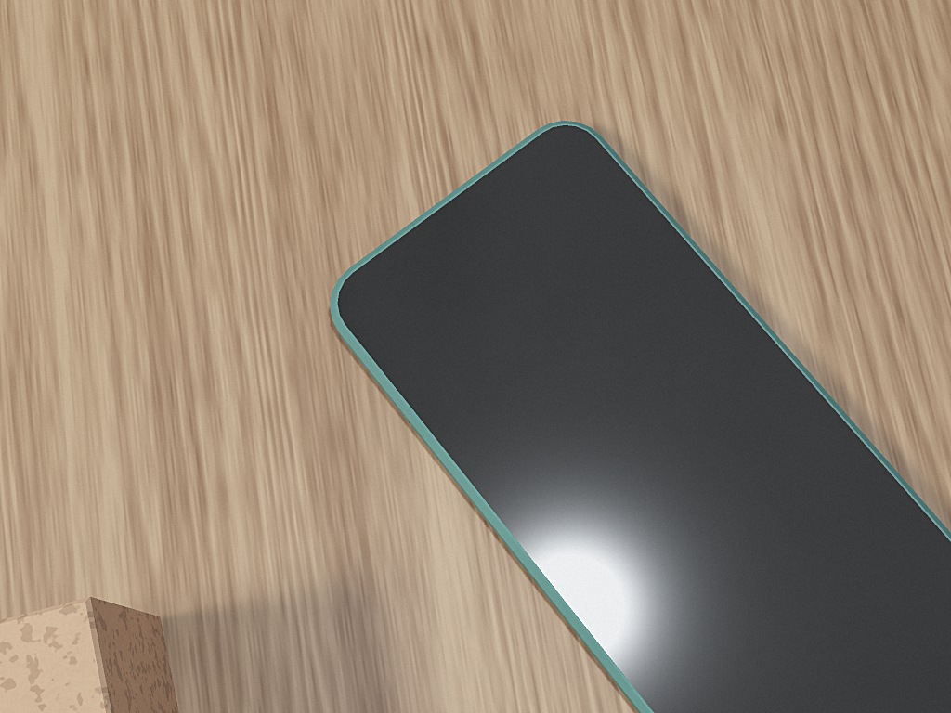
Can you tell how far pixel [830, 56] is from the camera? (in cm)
about 33.0 centimetres
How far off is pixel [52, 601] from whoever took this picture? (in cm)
about 29.7 centimetres
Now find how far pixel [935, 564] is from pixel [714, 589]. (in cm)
about 4.8 centimetres
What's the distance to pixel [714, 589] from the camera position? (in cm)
about 28.8 centimetres
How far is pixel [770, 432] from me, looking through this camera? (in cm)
about 29.7 centimetres
